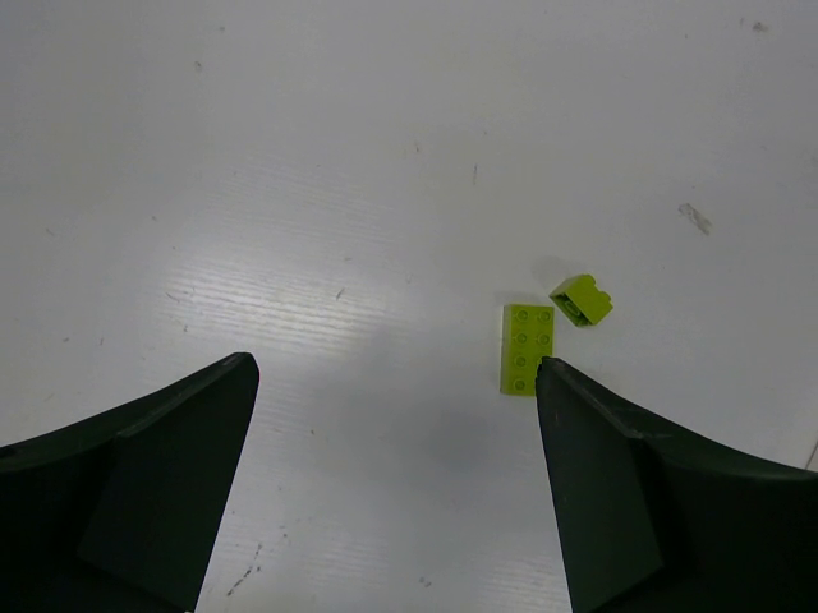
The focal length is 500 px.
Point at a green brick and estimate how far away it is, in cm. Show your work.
Pixel: (527, 322)
Endpoints: (525, 395), (529, 306)
Span in the image = sqrt((529 - 525)^2 + (395 - 306)^2) = 89 px
True span ≈ 6.2 cm
Depth = focal length * true span / span in the image = 500 * 6.2 / 89 = 34.8 cm
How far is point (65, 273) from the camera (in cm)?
34.4
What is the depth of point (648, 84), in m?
0.387
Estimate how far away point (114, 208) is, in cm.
35.0
